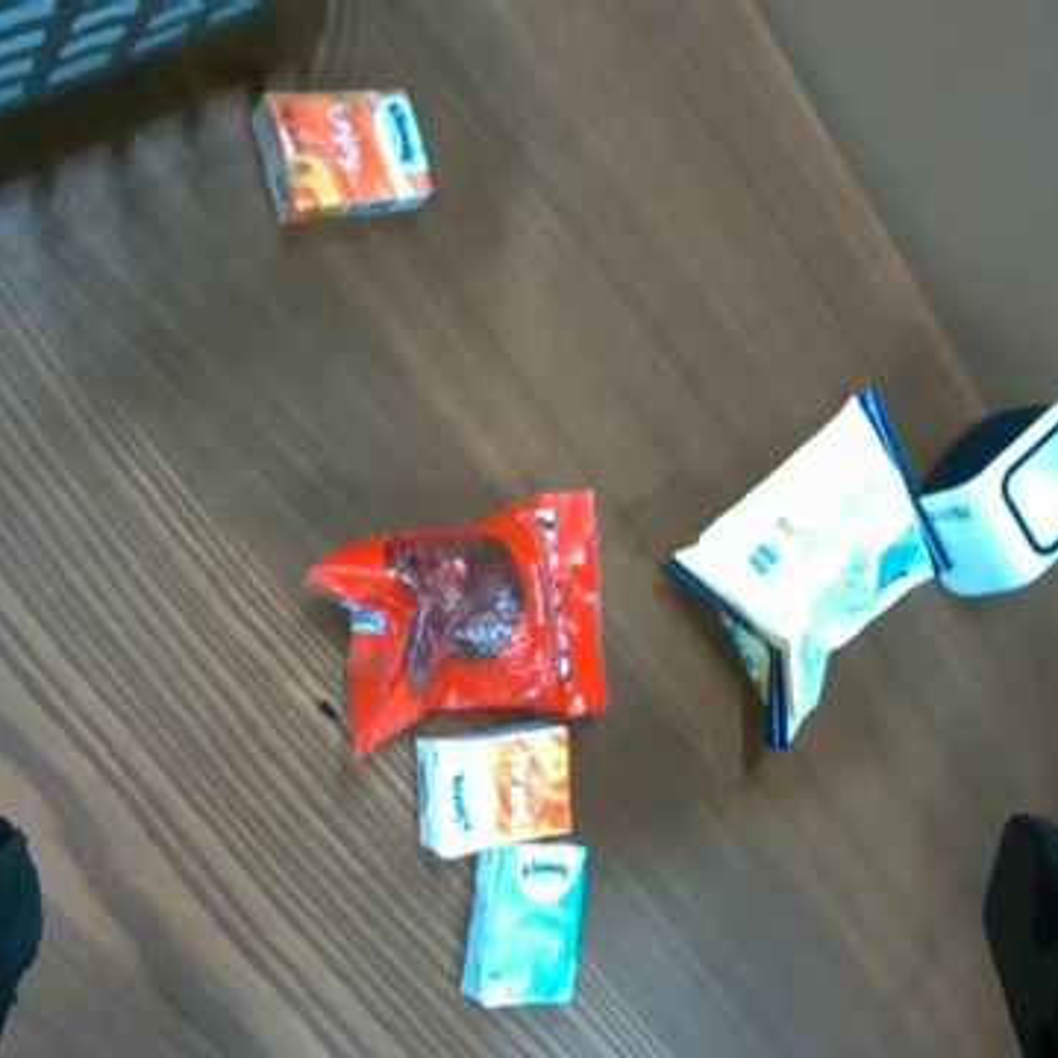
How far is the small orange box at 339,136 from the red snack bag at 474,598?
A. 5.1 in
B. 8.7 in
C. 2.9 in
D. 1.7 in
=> B. 8.7 in
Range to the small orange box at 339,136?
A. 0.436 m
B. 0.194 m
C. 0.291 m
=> A. 0.436 m
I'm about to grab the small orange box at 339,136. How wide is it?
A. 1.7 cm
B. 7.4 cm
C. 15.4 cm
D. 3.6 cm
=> B. 7.4 cm
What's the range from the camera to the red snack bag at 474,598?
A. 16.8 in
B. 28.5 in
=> A. 16.8 in
